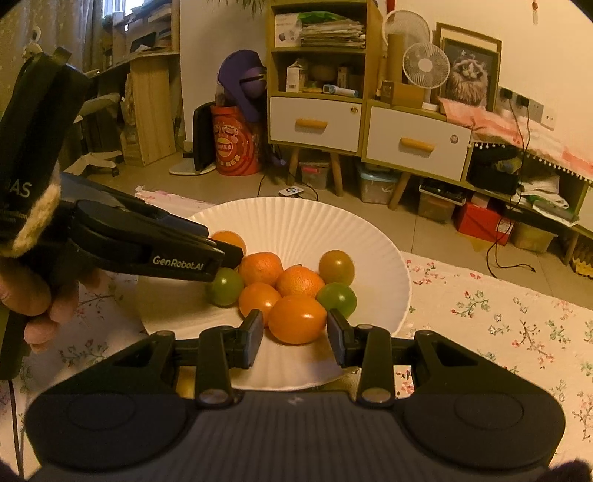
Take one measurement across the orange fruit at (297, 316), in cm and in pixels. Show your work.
Actual size ~ 3.2 cm
Endpoints: (297, 294), (297, 344)
Apparent size = 344 - 294 = 50 px
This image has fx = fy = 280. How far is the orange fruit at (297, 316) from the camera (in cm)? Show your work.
Distance from the camera = focal length * actual size / apparent size = 280 * 3.2 / 50 = 17.9 cm
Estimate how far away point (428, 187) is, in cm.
92.4
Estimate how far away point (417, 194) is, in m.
1.00
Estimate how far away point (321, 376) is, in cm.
13.6
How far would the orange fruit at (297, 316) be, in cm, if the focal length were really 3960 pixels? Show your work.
Distance from the camera = focal length * actual size / apparent size = 3960 * 3.2 / 50 = 253.4 cm
